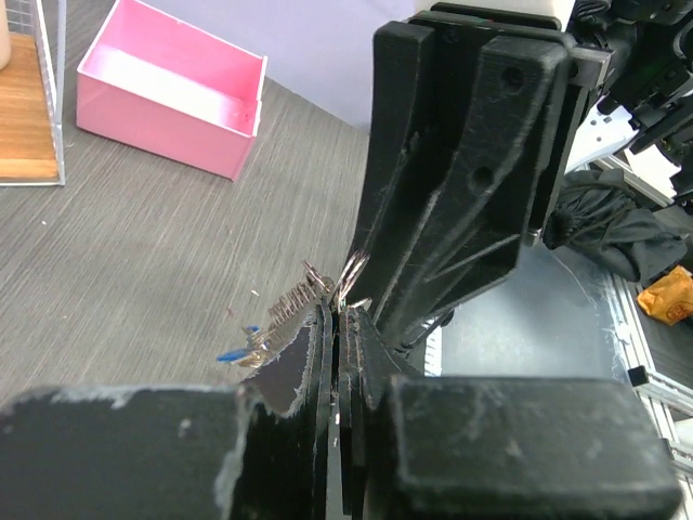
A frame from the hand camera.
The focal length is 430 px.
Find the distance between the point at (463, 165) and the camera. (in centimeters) approximately 14.9cm
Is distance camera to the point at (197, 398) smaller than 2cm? nope
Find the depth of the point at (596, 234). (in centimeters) approximately 69.3cm
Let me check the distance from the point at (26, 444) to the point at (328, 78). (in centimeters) approximately 67.8cm
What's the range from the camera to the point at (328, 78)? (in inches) approximately 25.3in
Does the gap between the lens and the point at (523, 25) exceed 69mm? yep
